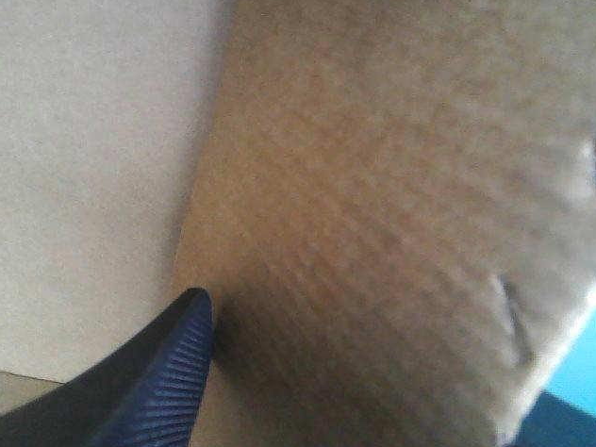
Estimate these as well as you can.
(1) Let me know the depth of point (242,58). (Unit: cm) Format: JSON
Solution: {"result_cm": 14.0}
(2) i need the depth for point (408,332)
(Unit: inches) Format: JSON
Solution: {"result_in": 3.2}
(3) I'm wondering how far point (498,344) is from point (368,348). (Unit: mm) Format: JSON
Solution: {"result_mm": 25}
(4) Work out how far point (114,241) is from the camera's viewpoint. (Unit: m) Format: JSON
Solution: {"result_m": 0.175}
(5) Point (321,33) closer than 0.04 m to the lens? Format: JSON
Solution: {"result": false}
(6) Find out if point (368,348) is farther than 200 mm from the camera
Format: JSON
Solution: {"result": false}
